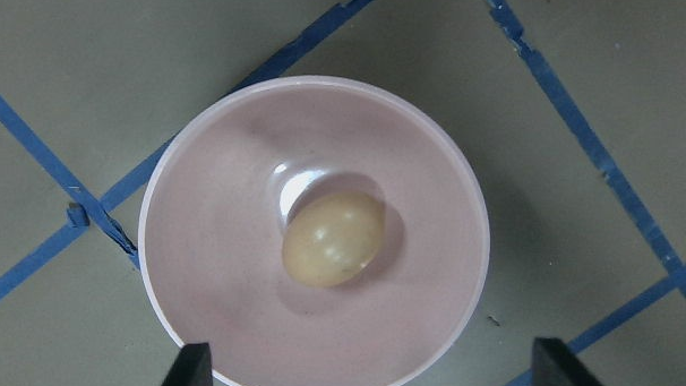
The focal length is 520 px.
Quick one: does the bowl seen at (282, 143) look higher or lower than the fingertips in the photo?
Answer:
Higher
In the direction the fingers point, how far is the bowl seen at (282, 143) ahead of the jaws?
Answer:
117 millimeters
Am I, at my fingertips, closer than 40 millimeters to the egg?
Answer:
No
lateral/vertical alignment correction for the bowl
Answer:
Left: 36 millimeters; up: 58 millimeters
